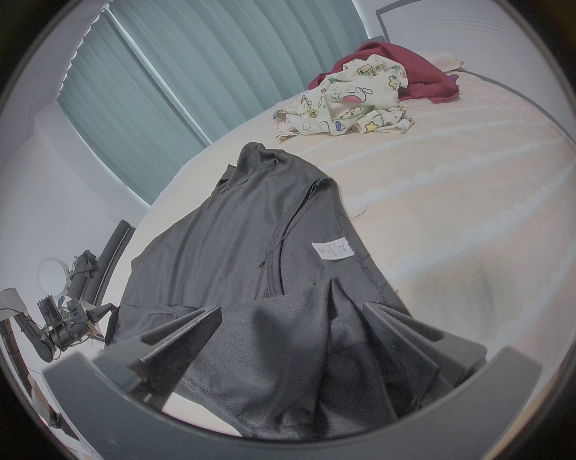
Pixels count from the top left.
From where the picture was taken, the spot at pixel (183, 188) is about 59.3 centimetres away.
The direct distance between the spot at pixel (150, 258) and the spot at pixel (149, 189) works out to 234.6 centimetres.
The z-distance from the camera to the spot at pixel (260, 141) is 42.6 centimetres.
